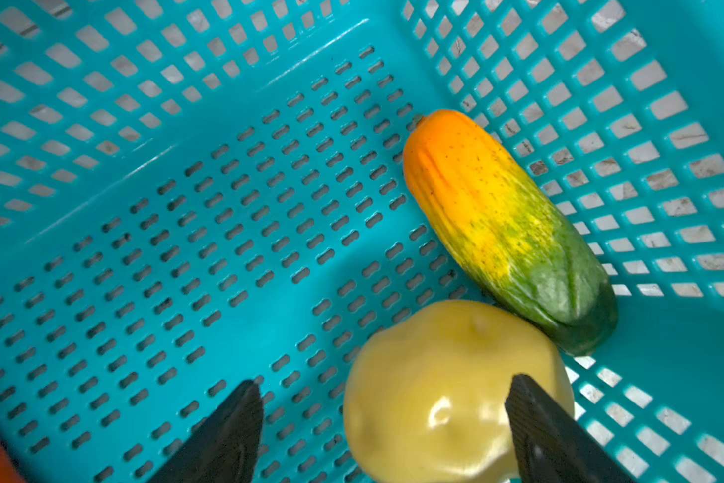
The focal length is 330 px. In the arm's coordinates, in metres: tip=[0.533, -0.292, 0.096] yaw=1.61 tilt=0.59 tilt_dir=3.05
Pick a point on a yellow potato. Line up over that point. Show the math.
Yellow potato: pixel (440, 390)
Where the gripper would land: (371, 357)
Gap right in the image ≈ 0.024 m
Gap up in the image ≈ -0.007 m
Image right, in the arm's axes = (cos(yaw), sin(yaw)) = (cos(1.61), sin(1.61)) = (-0.039, 0.999)
Image up, in the arm's axes = (-sin(yaw), cos(yaw)) = (-0.999, -0.039)
Move = gap right * image right + gap up * image up = 0.024 * (-0.039, 0.999) + (-0.007) * (-0.999, -0.039) = (0.006, 0.024) m
Goal = tip + move = (0.533, -0.292) + (0.006, 0.024) = (0.539, -0.268) m
Length of the move = sqrt(0.006^2 + 0.024^2) = 0.025 m
Lined up to begin with (within 0.02 m)? 0.025 >= 0.02, so no
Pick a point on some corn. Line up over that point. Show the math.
Corn: pixel (495, 214)
Where the gripper would land: (371, 357)
Gap right in the image ≈ 0.049 m
Gap up in the image ≈ 0.053 m
Image right, in the arm's axes = (cos(yaw), sin(yaw)) = (cos(1.61), sin(1.61)) = (-0.039, 0.999)
Image up, in the arm's axes = (-sin(yaw), cos(yaw)) = (-0.999, -0.039)
Move = gap right * image right + gap up * image up = 0.049 * (-0.039, 0.999) + 0.053 * (-0.999, -0.039) = (-0.055, 0.047) m
Goal = tip + move = (0.533, -0.292) + (-0.055, 0.047) = (0.478, -0.245) m
Length of the move = sqrt((-0.055)^2 + 0.047^2) = 0.072 m
Lined up to begin with (within 0.02 m)? 0.072 >= 0.02, so no
